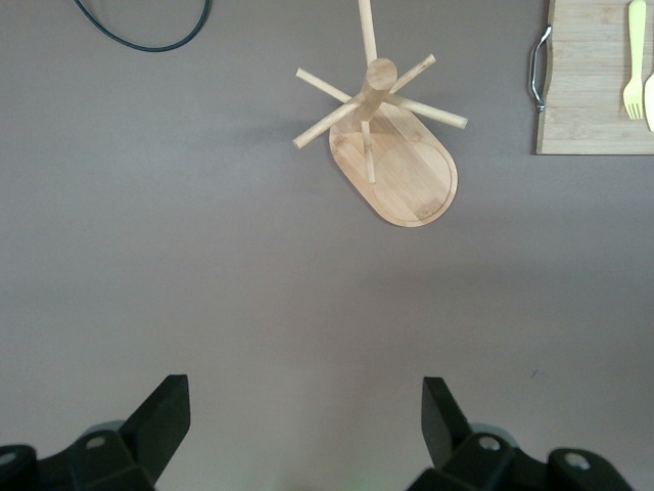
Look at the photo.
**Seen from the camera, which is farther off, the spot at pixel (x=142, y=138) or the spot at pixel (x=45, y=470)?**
The spot at pixel (x=142, y=138)

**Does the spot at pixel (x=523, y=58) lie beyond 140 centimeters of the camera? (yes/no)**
No

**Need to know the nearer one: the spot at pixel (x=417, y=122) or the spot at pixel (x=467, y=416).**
The spot at pixel (x=417, y=122)

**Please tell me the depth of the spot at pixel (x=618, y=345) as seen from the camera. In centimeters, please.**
64.8 centimeters

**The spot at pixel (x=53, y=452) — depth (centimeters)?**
69.1 centimeters

